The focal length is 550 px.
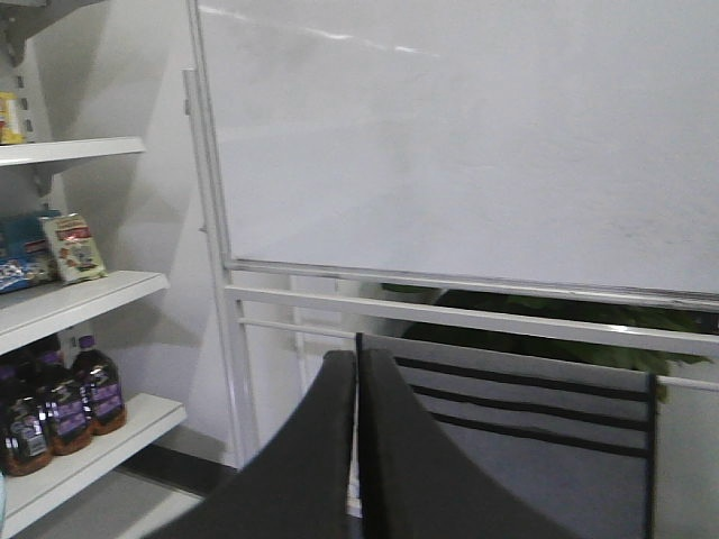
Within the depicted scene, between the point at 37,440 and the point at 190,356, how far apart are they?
50.2 centimetres

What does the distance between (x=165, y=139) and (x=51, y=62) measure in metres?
0.394

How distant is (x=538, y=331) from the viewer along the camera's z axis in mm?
711

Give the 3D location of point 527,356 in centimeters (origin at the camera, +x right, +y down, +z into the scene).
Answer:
(22.4, 13.5, 72.8)

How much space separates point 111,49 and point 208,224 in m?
0.710

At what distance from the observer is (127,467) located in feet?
5.162

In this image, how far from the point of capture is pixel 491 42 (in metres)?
0.650

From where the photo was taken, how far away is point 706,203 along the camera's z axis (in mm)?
598

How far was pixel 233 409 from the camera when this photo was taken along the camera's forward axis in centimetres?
101.2

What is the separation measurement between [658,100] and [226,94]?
0.575 meters

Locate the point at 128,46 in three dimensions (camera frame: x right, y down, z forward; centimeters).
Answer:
(-53.6, -49.0, 131.8)

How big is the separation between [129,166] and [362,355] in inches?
57.43

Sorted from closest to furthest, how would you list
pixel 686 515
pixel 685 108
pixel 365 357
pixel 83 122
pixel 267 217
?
pixel 365 357, pixel 685 108, pixel 267 217, pixel 686 515, pixel 83 122

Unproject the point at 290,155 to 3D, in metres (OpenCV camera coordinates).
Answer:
(-0.097, -0.144, 0.815)

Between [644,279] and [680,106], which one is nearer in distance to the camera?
[680,106]

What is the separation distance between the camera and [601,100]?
61.6cm

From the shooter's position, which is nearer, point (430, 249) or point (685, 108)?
point (685, 108)

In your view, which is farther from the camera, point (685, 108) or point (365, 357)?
point (685, 108)

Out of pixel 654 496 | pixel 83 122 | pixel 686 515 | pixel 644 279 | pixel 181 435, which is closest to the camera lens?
pixel 644 279

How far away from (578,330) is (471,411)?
0.191m

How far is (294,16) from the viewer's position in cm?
75.0

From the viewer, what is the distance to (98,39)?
1.353m

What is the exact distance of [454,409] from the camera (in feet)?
2.586
